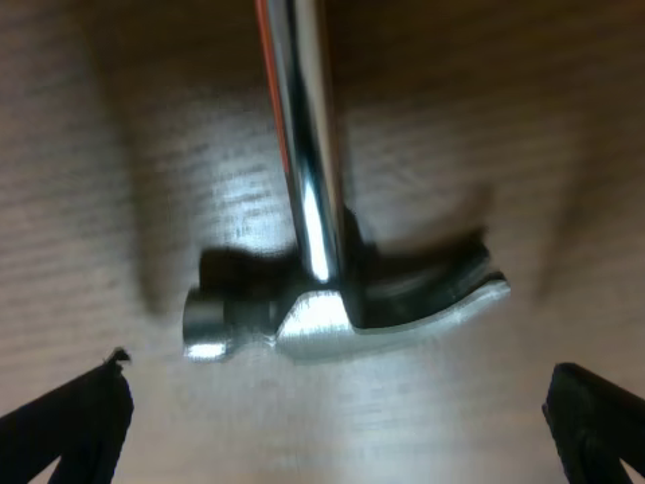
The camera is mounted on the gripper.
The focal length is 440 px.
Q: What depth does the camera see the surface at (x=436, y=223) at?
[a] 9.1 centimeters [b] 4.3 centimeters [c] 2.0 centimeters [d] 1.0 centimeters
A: [a]
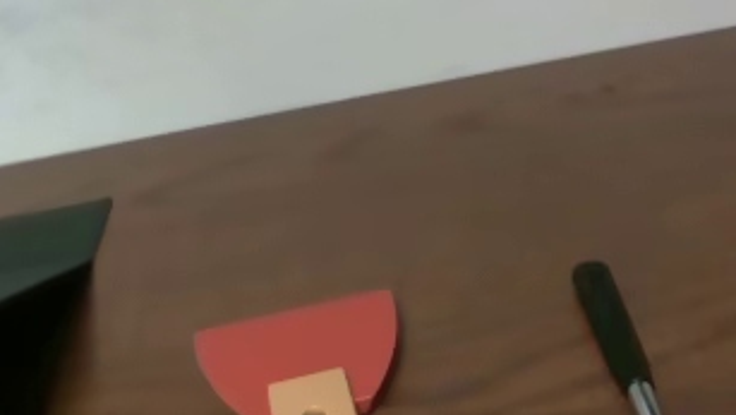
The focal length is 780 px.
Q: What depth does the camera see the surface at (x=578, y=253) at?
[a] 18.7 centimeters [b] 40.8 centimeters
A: [b]
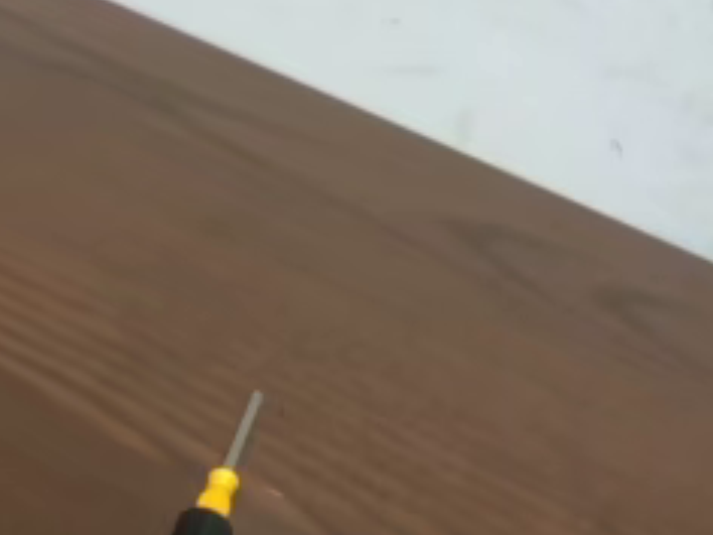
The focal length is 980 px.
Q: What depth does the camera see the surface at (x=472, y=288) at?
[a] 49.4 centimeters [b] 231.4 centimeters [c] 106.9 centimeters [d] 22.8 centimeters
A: [a]
